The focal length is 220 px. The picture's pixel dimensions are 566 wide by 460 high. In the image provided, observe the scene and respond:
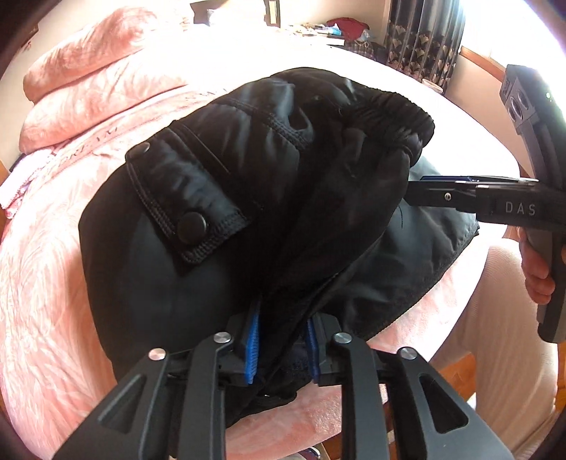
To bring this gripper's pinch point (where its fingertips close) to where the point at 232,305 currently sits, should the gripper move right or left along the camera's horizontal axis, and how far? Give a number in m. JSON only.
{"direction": "left", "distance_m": 0.025}

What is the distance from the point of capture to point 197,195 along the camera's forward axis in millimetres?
103

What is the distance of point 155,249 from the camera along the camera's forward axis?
0.101 m

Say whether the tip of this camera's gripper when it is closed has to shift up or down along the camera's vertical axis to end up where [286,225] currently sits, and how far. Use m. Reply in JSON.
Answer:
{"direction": "up", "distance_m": 0.042}

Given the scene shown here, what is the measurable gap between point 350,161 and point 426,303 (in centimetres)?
14.9

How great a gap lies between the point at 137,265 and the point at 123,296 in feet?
0.067

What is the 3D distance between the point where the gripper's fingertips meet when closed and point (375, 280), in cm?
7.2

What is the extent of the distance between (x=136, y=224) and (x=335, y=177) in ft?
0.358

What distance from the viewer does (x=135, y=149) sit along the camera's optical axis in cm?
11.0

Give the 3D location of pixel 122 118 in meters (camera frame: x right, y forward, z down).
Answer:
(-0.395, 0.360, -0.301)

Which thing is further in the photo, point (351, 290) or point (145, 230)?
point (351, 290)

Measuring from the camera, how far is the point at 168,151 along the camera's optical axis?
10.9 cm

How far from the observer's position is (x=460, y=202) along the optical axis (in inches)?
4.69

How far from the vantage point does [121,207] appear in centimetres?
10.2

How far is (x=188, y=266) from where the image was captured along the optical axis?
0.103 meters

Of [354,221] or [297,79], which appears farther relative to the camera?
[297,79]

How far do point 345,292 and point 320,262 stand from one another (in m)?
0.062

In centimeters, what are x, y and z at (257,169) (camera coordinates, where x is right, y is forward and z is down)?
(-1.3, 11.0, -3.7)

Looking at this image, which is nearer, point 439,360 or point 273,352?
point 273,352

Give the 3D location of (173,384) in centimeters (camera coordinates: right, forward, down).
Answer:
(-3.5, 5.2, 4.7)

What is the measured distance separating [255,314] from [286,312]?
0.051 feet

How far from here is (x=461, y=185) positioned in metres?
0.112

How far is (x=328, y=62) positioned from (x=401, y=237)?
728mm

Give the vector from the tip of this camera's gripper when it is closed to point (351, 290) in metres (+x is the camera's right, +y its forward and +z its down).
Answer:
(0.049, 0.013, 0.001)
